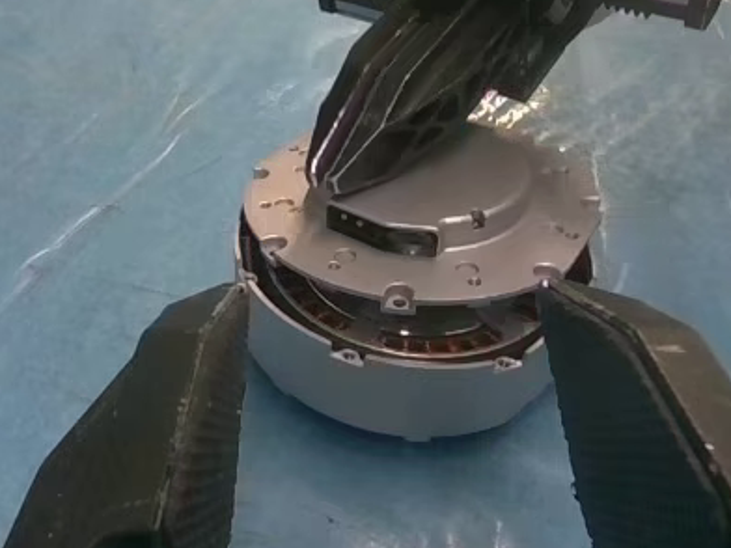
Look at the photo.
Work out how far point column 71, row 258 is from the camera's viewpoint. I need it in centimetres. 22.4 centimetres.
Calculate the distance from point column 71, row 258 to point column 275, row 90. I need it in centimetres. 14.1 centimetres.
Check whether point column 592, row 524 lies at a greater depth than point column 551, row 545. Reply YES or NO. NO.
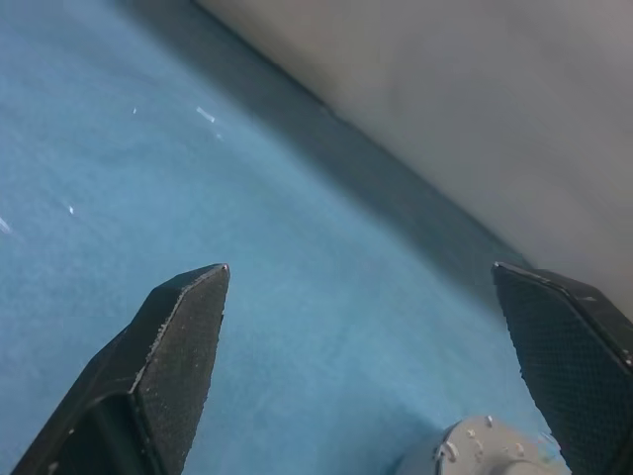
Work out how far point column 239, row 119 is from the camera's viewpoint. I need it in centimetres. 31.2 centimetres.
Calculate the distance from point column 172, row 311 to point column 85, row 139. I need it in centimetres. 17.0 centimetres.
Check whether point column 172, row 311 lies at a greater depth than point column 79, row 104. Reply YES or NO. NO.
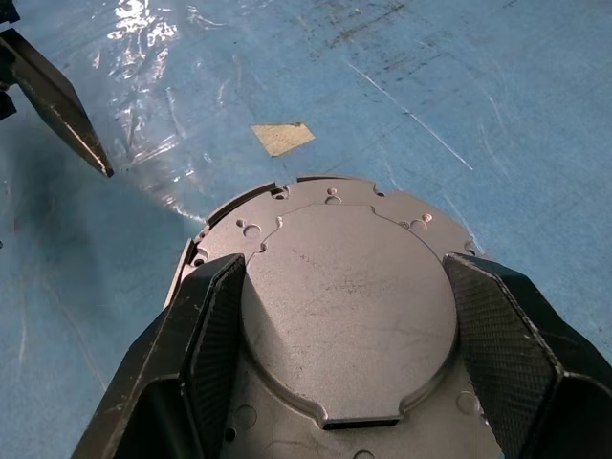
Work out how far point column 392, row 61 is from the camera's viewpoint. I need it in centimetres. 21.5 centimetres.
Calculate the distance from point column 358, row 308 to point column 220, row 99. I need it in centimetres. 17.7 centimetres.
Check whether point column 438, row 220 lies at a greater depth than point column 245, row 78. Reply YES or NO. NO.
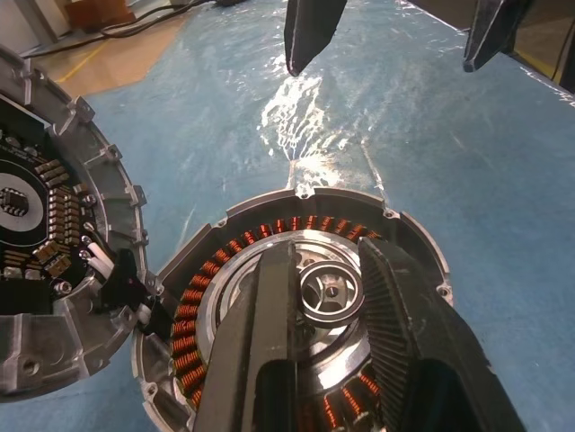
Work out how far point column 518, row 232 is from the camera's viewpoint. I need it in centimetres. 13.8 centimetres.
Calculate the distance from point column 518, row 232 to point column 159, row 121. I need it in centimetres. 30.2 centimetres.
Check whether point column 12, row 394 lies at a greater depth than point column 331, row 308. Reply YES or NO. NO.
